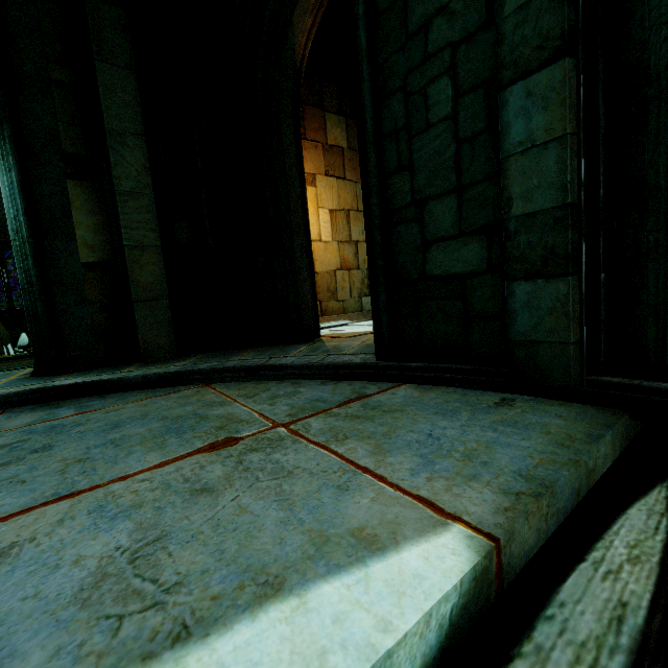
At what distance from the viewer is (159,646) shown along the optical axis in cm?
77

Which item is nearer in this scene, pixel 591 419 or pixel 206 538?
pixel 206 538

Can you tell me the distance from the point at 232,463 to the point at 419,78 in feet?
9.99

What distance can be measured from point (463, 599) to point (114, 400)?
3290 mm

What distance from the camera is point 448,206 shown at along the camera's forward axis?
2568 millimetres

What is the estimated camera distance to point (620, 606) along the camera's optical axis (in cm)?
94

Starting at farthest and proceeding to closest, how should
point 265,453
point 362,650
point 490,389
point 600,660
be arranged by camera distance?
point 490,389 → point 265,453 → point 600,660 → point 362,650

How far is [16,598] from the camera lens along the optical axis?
95 centimetres

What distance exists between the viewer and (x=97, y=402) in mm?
3113

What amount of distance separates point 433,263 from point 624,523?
1997 millimetres

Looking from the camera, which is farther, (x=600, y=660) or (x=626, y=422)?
(x=626, y=422)

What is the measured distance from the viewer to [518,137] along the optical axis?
2.07 meters

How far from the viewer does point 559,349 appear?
2045 mm

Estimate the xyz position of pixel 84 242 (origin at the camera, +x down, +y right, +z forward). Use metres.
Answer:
(-1.27, -3.47, 4.64)

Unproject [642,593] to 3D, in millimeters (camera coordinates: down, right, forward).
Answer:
(753, 896, 970)

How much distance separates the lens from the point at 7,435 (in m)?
2.39

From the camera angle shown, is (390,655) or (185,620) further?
(185,620)

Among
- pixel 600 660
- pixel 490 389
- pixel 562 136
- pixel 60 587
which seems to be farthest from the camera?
pixel 490 389

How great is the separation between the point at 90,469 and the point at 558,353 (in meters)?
2.73

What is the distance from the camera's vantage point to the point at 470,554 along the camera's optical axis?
3.12 ft

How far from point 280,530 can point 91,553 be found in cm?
62

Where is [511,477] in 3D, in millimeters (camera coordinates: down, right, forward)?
(561, 696, 1306)

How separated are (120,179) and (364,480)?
211 inches
